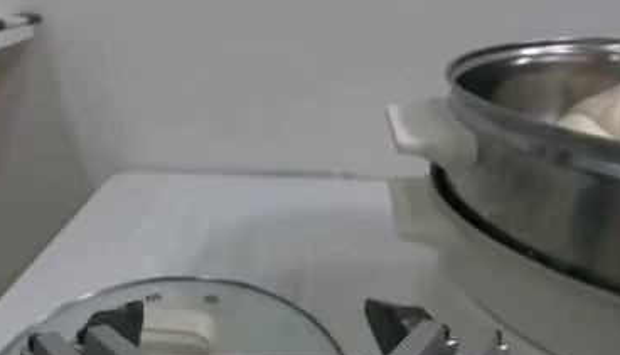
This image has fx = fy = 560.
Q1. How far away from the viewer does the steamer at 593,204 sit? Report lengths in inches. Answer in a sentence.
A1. The z-distance from the camera to the steamer at 593,204 is 10.9 inches.

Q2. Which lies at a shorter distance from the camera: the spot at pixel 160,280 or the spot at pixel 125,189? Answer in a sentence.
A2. For the spot at pixel 160,280 versus the spot at pixel 125,189, closer to the camera is the spot at pixel 160,280.

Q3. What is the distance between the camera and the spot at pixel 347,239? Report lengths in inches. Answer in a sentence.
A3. The estimated depth of the spot at pixel 347,239 from the camera is 23.9 inches.

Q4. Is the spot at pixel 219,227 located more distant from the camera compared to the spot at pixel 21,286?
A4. yes

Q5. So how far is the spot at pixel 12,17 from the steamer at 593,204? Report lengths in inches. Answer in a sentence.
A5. Measured in 3D, the distance from the spot at pixel 12,17 to the steamer at 593,204 is 26.6 inches.

